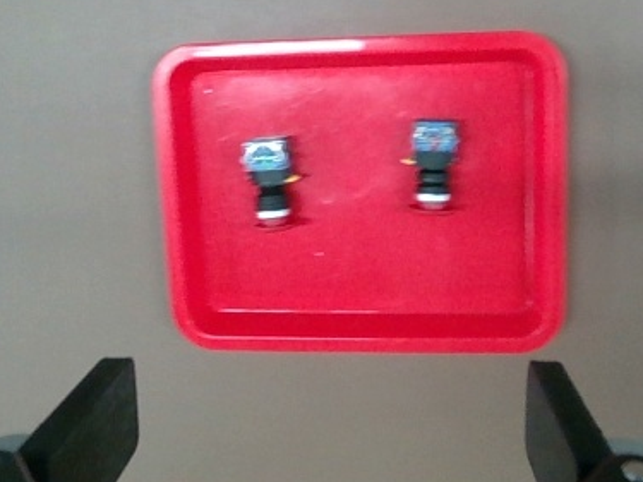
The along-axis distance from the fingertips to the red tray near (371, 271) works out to 42 centimeters.
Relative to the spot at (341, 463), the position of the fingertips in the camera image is higher.
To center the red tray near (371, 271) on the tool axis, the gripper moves 1 centimeter to the right and 8 centimeters down.
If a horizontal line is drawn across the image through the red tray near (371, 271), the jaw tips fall below it.
